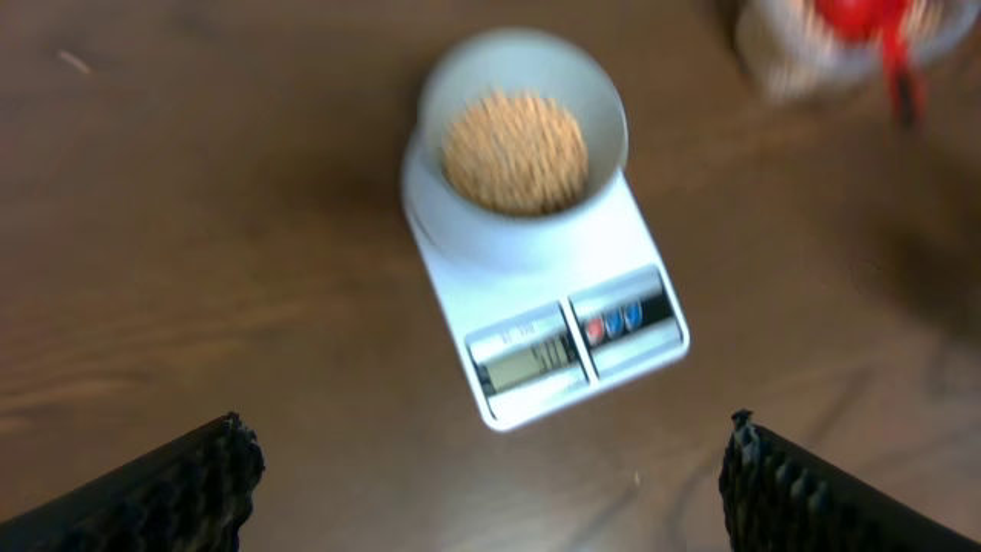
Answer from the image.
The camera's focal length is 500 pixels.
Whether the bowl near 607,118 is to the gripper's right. Yep
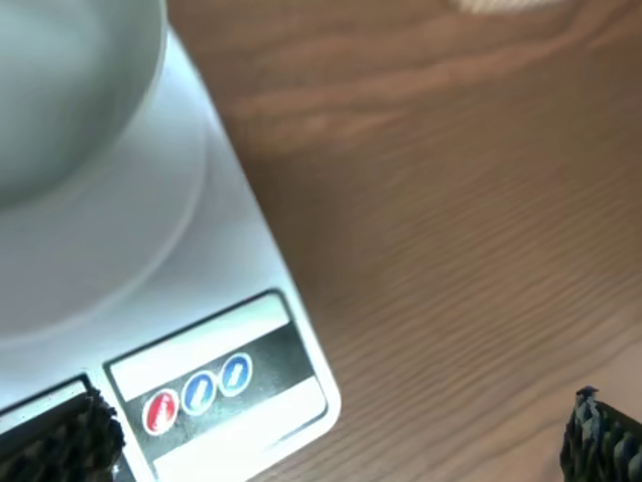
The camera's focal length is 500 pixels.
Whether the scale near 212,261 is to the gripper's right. Nope
